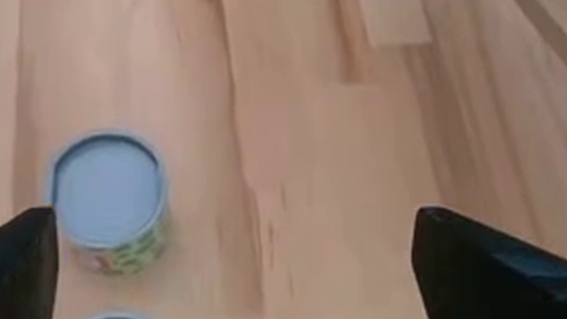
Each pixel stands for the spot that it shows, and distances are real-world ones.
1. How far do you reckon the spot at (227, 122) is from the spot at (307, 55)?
Somewhere around 73 millimetres.
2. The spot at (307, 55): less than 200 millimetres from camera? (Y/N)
N.
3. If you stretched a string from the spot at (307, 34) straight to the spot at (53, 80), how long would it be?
Straight line: 171 millimetres.
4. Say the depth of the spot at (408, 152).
About 432 millimetres from the camera.
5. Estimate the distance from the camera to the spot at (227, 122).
About 425 millimetres from the camera.
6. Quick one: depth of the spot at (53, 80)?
The camera is 421 millimetres from the spot at (53, 80).
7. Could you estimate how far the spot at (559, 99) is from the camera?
It's roughly 459 millimetres from the lens.
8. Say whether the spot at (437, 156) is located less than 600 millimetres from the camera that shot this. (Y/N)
Y.
